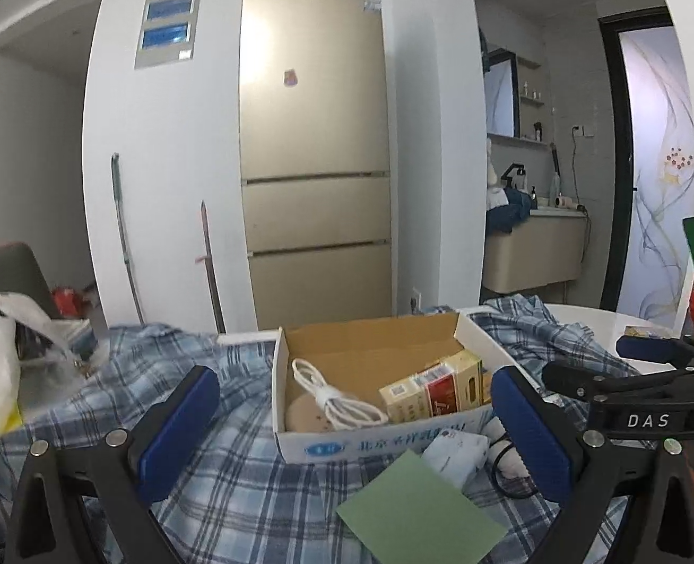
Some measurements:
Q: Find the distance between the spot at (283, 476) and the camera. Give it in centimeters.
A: 22.9cm.
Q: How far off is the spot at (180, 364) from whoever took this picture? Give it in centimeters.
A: 36.1cm.
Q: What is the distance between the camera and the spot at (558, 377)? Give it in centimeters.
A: 15.9cm.
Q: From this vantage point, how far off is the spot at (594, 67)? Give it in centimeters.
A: 128.0cm.
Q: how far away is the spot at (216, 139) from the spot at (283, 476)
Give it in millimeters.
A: 1549mm.
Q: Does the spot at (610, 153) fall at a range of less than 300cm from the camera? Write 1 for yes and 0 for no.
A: 1
